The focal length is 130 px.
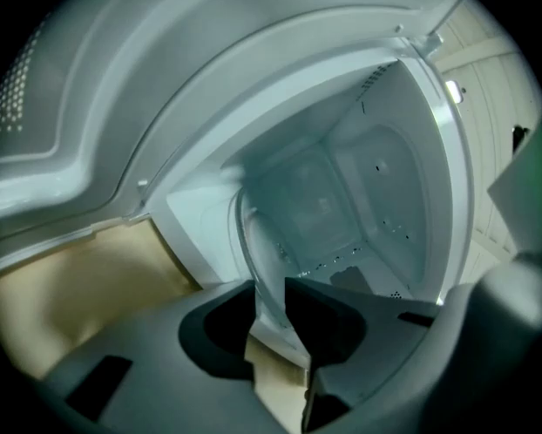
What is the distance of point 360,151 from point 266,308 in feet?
0.794

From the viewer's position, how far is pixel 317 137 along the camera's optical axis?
0.723 feet

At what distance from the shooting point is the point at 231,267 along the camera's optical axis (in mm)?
108

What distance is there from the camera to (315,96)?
6.0 cm

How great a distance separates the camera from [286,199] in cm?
30.5

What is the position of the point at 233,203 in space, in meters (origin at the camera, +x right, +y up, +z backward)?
(-0.046, 0.016, -0.156)

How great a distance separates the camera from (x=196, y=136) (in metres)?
0.054

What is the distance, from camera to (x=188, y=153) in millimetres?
61

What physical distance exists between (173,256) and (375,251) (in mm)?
364

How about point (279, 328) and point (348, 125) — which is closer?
point (279, 328)

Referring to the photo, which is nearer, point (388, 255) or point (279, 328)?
point (279, 328)

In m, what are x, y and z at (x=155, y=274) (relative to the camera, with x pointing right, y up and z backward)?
(-0.095, -0.049, -0.083)

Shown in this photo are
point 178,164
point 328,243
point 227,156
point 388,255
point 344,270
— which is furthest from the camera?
point 328,243

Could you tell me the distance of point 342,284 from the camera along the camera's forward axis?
0.801 feet

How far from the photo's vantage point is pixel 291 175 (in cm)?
29.4

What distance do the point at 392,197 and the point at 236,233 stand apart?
0.230m

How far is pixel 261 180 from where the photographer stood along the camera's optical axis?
0.293 metres

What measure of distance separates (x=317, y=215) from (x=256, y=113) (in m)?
0.291

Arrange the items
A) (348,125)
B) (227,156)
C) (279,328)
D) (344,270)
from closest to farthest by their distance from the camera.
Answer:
(227,156)
(279,328)
(348,125)
(344,270)

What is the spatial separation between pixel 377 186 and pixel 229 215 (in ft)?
0.772

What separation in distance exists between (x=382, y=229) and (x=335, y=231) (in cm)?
11.4

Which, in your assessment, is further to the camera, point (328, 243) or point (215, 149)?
point (328, 243)

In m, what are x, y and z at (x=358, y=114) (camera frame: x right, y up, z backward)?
(0.092, 0.108, -0.101)
